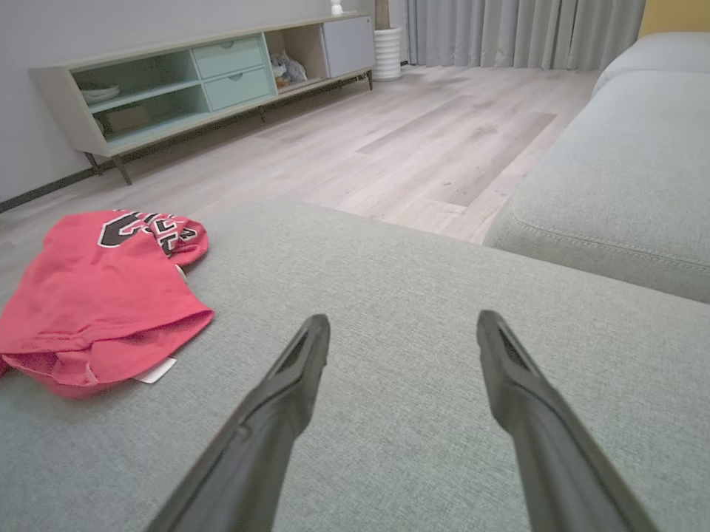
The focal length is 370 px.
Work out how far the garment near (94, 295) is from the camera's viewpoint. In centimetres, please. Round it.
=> 36 centimetres
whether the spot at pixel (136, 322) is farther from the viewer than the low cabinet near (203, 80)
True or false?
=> False
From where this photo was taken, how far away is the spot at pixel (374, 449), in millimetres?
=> 210 millimetres
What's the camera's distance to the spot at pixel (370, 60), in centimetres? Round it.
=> 292 centimetres
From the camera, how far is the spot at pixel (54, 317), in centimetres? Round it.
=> 34 centimetres
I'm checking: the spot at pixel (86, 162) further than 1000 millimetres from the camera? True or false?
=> True
